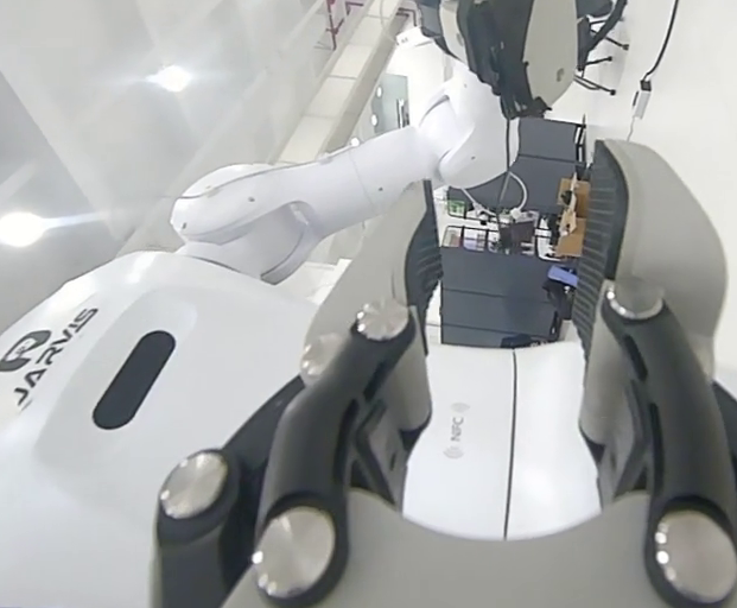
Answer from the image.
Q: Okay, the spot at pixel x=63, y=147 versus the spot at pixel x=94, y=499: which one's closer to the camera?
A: The closer one is the spot at pixel x=94, y=499.
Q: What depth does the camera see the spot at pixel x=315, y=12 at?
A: It's roughly 7.19 meters from the lens.
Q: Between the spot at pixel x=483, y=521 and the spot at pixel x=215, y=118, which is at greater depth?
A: Farther: the spot at pixel x=215, y=118
